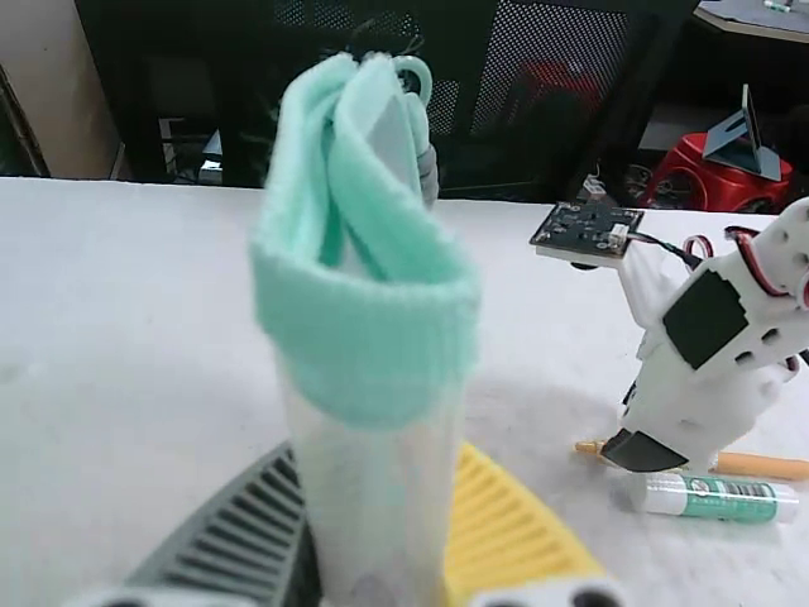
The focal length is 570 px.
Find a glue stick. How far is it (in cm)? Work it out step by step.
Position in the image: (721, 498)
Endpoints: (710, 517), (714, 477)
Apparent size = √((714 − 710)² + (517 − 477)²) = 40 px
Actual size ≈ 2.1 cm
Distance = focal length × actual size ÷ apparent size = 570 × 2.1 ÷ 40 = 29.9 cm
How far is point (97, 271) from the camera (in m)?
0.386
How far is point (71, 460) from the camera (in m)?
0.280
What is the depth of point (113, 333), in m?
0.345
